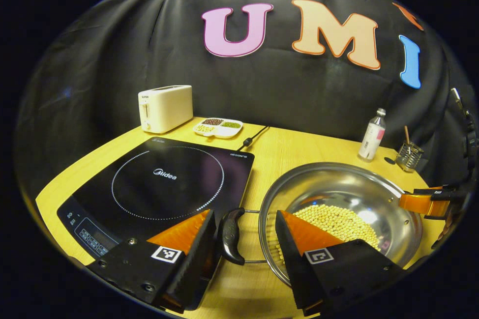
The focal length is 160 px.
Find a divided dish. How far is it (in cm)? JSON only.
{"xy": [217, 127], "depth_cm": 54.1}
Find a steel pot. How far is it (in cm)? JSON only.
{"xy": [325, 168], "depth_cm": 22.4}
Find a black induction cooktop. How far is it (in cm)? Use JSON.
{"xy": [158, 183], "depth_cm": 21.2}
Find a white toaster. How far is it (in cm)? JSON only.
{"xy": [165, 108], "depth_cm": 46.2}
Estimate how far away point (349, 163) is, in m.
0.39
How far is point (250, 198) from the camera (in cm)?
26.0
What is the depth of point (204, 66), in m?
0.58
